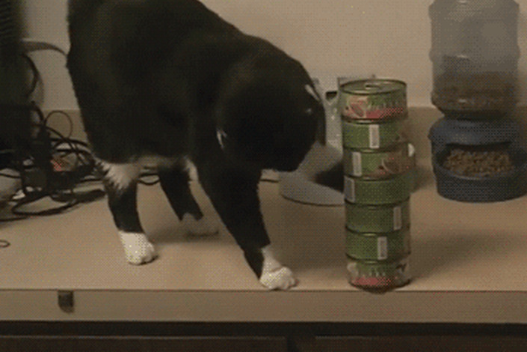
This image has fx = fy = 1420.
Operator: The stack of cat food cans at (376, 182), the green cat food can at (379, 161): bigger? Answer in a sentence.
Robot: If the stack of cat food cans at (376, 182) and the green cat food can at (379, 161) were placed side by side, the bigger would be the stack of cat food cans.
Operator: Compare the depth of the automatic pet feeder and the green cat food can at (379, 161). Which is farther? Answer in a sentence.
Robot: As for the automatic pet feeder and the green cat food can at (379, 161), the farther away is the automatic pet feeder.
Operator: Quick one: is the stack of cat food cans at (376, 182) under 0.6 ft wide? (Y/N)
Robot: Y.
